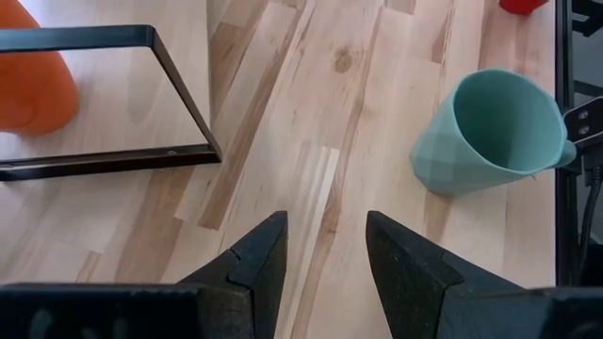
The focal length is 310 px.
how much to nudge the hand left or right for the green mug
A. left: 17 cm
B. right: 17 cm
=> B
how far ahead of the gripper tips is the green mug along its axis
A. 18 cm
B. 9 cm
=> A
